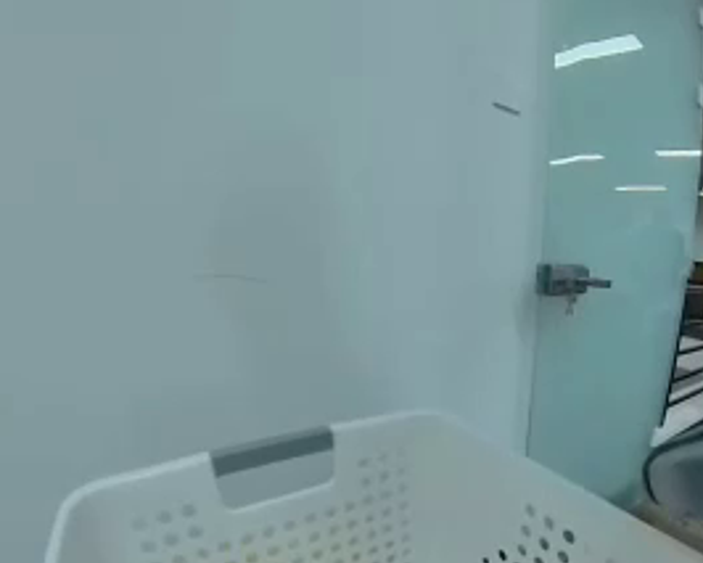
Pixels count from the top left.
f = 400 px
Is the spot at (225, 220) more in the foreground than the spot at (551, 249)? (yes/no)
yes

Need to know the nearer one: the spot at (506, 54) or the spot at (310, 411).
It looks like the spot at (310, 411) is nearer.

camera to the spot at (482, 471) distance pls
Somewhere near 23.7 cm.

